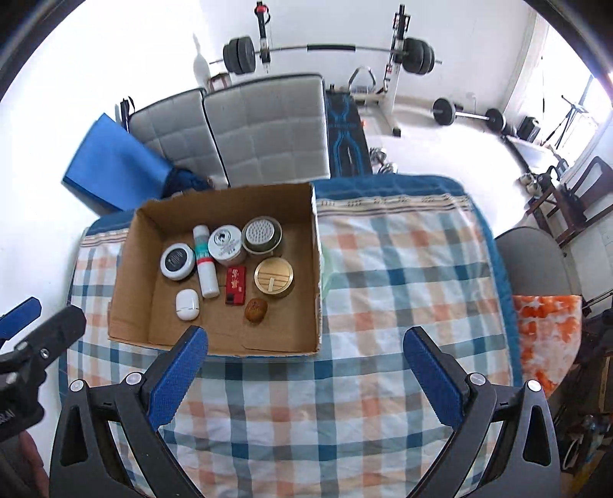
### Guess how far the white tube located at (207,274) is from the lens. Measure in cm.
39.4 centimeters

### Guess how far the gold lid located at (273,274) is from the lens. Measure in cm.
38.0 centimeters

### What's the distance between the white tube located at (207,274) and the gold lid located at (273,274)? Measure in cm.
12.1 centimeters

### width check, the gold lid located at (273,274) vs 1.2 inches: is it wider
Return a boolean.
true

